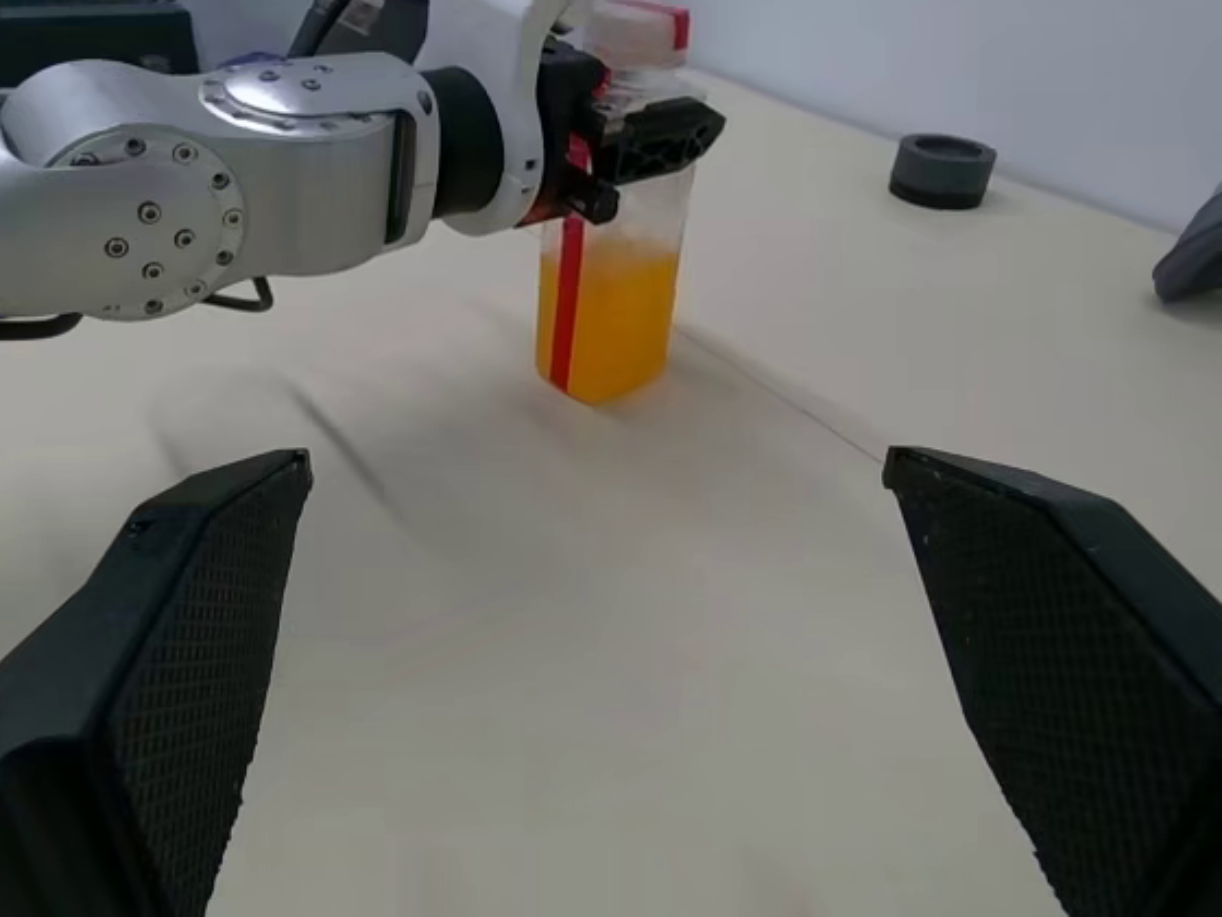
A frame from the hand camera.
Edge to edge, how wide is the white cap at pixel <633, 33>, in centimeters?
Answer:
It measures about 2.3 centimeters.
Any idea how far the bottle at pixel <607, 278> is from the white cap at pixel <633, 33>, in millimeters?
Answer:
Best guess: 101 millimeters.
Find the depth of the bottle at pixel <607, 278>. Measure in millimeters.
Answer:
The camera is 372 millimeters from the bottle at pixel <607, 278>.
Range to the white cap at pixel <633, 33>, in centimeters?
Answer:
Looks like 31.2 centimeters.
